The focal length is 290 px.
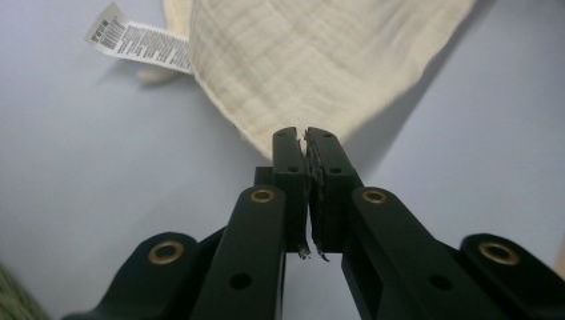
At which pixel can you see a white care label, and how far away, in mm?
(139, 42), 183 mm

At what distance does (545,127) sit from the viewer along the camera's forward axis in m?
0.19

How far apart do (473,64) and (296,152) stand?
7.25 inches

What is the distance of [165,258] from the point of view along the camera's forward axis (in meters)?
0.06

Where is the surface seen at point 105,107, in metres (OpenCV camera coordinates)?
(-0.103, -0.031, 0.167)

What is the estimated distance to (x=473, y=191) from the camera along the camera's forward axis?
165 millimetres

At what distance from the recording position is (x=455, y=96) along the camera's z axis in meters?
0.19

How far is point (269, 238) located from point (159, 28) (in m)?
0.18

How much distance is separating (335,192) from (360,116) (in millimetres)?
100

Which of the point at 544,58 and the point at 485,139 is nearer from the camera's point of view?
the point at 485,139

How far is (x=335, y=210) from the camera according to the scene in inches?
3.23

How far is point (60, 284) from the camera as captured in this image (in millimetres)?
130

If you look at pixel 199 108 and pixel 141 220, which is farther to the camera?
pixel 199 108

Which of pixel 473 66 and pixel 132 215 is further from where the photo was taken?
pixel 473 66

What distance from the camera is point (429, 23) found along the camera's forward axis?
215 millimetres

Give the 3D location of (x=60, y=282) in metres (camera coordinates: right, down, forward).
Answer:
(-0.101, 0.055, 0.130)

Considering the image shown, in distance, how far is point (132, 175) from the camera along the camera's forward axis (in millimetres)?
153

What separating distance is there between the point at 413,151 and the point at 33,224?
8.06 inches
